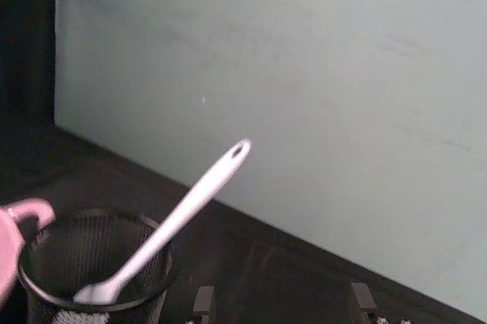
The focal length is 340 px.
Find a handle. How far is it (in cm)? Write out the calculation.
Pixel: (221, 171)
Edges: (110, 283), (250, 143)
Size in pixels = sqrt((250 - 110)^2 + (283 - 143)^2) = 198 px
Physical size: about 13.4 cm
Distance = focal length * physical size / size in pixels = 340 * 13.4 / 198 = 23.0 cm
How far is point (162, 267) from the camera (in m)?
0.231
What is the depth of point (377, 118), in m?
0.666
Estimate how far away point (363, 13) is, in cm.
60.9
